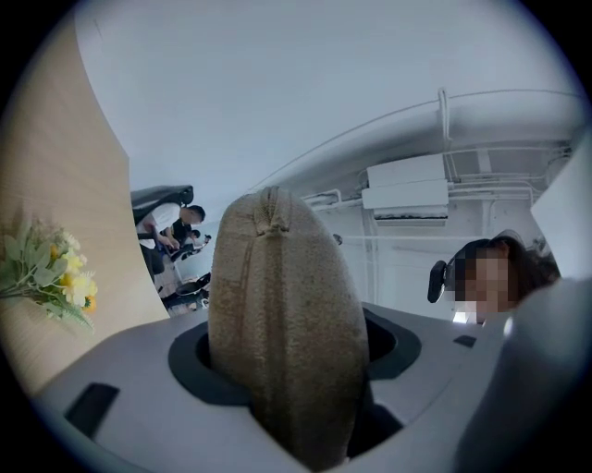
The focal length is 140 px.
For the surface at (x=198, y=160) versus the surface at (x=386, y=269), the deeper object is the surface at (x=386, y=269).
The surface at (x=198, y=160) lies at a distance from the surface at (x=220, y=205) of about 2.5 m.
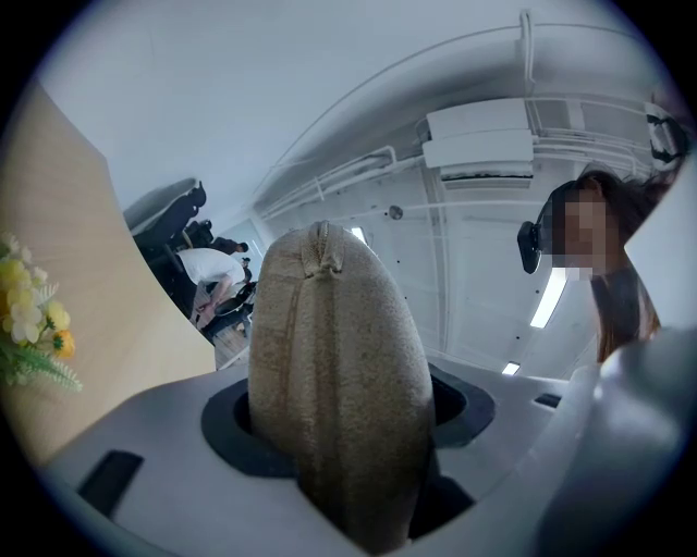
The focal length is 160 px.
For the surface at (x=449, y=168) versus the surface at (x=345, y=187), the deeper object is the surface at (x=345, y=187).
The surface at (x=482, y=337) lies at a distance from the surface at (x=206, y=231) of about 5.4 m.
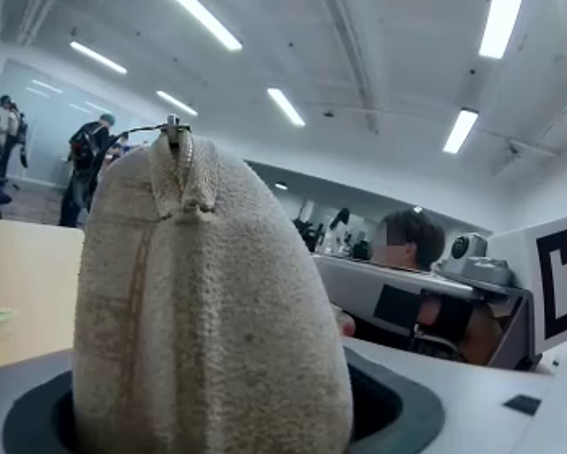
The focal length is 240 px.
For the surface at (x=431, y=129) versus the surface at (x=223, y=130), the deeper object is the surface at (x=223, y=130).
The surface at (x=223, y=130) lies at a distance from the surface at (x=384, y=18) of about 4.2 m.
